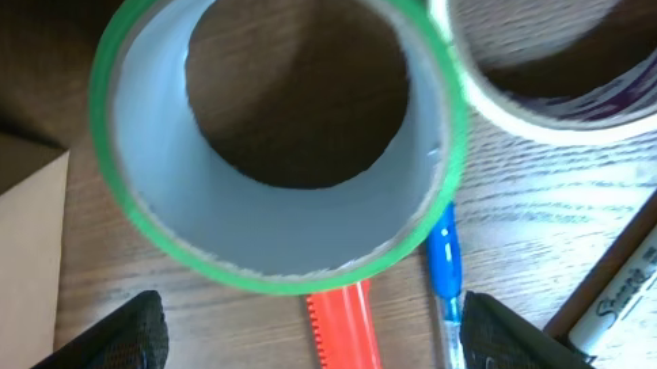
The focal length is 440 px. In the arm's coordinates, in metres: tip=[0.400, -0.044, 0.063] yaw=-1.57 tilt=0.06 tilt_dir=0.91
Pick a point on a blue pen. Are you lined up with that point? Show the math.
Blue pen: pixel (443, 243)
Spot straight below the gripper: (326, 173)
Offset right in the picture ≈ 0.043 m
Offset up in the picture ≈ -0.023 m
Picture right, in the arm's axes = (cos(yaw), sin(yaw)) = (cos(-1.57), sin(-1.57)) = (0.001, -1.000)
Picture up, in the arm's axes = (-sin(yaw), cos(yaw)) = (1.000, 0.001)
Move = offset right × picture right + offset up × picture up = 0.043 × (0.001, -1.000) + (-0.023) × (1.000, 0.001) = (-0.023, -0.043) m
Goal = tip + move = (0.400, -0.044) + (-0.023, -0.043) = (0.377, -0.087) m
Length of the move = √((-0.023)² + (-0.043)²) = 0.049 m
Lined up (within 0.02 m)? 0.049 ≥ 0.02, so no
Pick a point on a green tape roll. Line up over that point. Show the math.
Green tape roll: pixel (276, 240)
Spot straight below the gripper: (326, 173)
Offset right in the picture ≈ -0.014 m
Offset up in the picture ≈ -0.007 m
Picture right, in the arm's axes = (cos(yaw), sin(yaw)) = (cos(-1.57), sin(-1.57)) = (0.001, -1.000)
Picture up, in the arm's axes = (-sin(yaw), cos(yaw)) = (1.000, 0.001)
Move = offset right × picture right + offset up × picture up = -0.014 × (0.001, -1.000) + (-0.007) × (1.000, 0.001) = (-0.007, 0.014) m
Goal = tip + move = (0.400, -0.044) + (-0.007, 0.014) = (0.393, -0.030) m
Length of the move = √((-0.007)² + 0.014²) = 0.016 m
Lined up already (within 0.02 m)? 0.016 < 0.02, so yes
